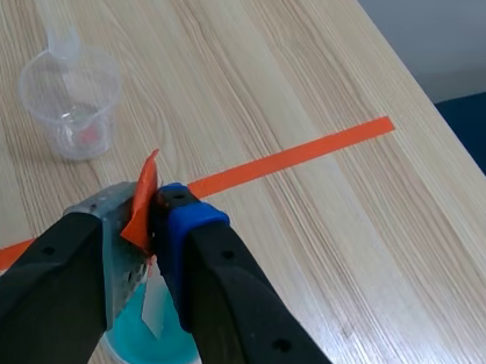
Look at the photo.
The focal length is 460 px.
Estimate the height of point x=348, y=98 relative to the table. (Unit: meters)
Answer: 0.000
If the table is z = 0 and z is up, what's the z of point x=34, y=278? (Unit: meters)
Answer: 0.352
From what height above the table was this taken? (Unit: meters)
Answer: 0.434
